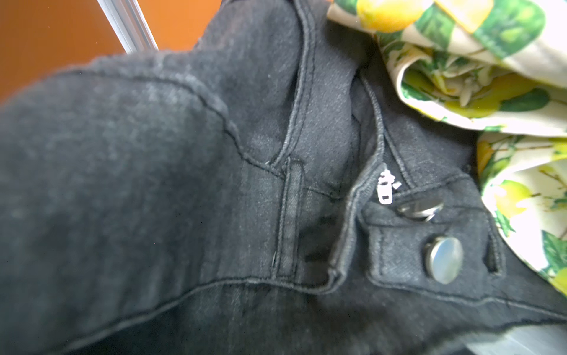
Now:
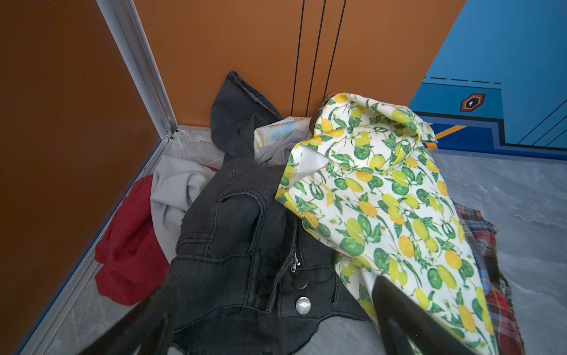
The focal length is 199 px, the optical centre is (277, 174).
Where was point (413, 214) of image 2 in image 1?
out of view
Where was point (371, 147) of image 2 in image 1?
out of view
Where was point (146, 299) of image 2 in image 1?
on the gripper
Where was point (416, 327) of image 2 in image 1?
on the gripper
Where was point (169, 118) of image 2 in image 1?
hidden
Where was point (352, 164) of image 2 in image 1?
out of view
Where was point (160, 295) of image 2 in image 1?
on the gripper
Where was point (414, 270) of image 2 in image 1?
out of view
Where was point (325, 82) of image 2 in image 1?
out of view
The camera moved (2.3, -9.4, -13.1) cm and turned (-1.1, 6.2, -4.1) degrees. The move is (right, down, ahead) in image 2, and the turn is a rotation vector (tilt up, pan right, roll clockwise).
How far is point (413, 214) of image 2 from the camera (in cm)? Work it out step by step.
Same point in image 1: out of view, so can't triangulate
Depth by eye ~ 24.9 cm
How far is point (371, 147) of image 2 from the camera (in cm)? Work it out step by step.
Same point in image 1: out of view, so can't triangulate
Depth by eye ~ 26.0 cm
